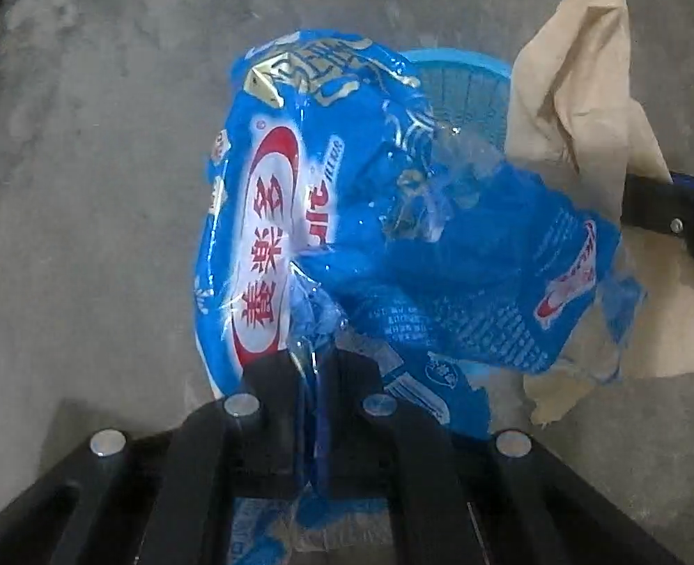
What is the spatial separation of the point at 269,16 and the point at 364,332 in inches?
24.63

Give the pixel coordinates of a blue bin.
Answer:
(457, 100)

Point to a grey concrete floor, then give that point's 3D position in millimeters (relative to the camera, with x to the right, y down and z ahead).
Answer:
(88, 161), at (-442, -196, 616)

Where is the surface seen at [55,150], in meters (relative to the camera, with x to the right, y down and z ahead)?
(-0.543, -0.229, 0.634)

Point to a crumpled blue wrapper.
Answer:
(311,218)

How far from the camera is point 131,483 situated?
0.208 ft

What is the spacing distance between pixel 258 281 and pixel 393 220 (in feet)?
0.126

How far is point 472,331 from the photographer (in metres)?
0.117

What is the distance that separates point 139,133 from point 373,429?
66.9 cm

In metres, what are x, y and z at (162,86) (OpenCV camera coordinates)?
(-0.298, -0.311, 0.591)

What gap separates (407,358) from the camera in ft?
0.374

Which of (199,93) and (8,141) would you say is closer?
(199,93)

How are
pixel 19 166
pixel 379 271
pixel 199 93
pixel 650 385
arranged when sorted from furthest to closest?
1. pixel 19 166
2. pixel 199 93
3. pixel 650 385
4. pixel 379 271

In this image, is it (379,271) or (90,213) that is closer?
(379,271)

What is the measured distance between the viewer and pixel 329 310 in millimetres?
107

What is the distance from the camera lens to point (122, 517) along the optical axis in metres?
0.057

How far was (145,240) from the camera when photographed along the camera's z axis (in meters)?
0.587

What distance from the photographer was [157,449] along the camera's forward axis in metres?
0.072

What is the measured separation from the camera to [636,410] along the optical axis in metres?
0.462

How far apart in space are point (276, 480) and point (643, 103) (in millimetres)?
640
